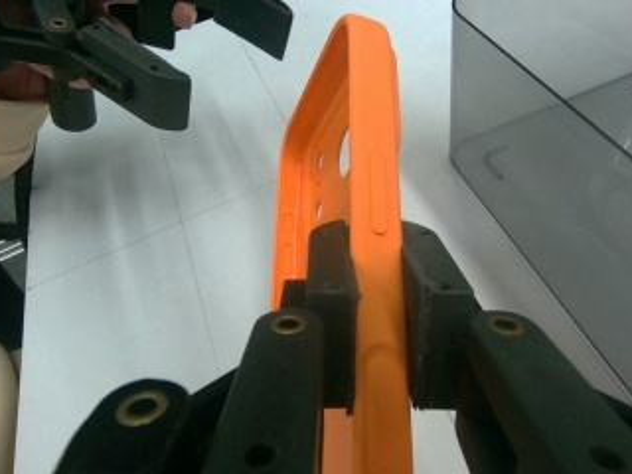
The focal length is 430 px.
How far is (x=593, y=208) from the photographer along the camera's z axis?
0.485ft

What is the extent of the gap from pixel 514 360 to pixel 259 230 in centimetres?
21.6

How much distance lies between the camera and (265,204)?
277mm

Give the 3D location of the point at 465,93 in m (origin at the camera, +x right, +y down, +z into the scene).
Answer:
(0.073, -0.070, 0.206)

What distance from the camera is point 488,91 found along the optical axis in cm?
18.4

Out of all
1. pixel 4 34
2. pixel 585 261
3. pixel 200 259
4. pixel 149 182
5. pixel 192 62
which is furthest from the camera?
pixel 192 62

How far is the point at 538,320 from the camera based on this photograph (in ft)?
0.65

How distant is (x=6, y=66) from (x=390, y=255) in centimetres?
15.5

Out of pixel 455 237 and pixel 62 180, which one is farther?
pixel 62 180

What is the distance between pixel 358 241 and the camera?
0.302 ft

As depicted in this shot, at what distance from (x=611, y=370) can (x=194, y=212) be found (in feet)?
0.80

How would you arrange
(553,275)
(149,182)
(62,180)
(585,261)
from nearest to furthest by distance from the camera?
(585,261) → (553,275) → (149,182) → (62,180)

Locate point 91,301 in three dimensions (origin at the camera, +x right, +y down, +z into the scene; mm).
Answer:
(-135, 39, 261)

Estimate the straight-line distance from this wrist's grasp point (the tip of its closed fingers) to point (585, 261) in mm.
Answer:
111

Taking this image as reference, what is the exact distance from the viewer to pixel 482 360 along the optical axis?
0.211 feet

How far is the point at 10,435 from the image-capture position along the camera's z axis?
11.97 inches

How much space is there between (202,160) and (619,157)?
10.08 inches

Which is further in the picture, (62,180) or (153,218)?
(62,180)

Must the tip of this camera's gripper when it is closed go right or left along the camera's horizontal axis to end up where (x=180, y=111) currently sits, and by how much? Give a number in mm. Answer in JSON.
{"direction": "left", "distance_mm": 60}

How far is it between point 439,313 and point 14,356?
441 mm

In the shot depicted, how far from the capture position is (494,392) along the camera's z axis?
59mm

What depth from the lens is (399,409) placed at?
76mm

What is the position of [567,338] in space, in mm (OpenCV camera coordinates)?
(115, 47, 191)

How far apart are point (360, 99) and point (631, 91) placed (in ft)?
0.83

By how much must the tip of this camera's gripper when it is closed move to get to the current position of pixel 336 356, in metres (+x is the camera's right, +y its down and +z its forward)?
(-0.009, 0.013, -0.036)

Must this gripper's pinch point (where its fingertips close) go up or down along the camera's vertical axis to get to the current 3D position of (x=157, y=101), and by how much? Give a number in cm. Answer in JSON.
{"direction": "up", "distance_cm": 5.5}

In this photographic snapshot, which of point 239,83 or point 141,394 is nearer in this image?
point 141,394
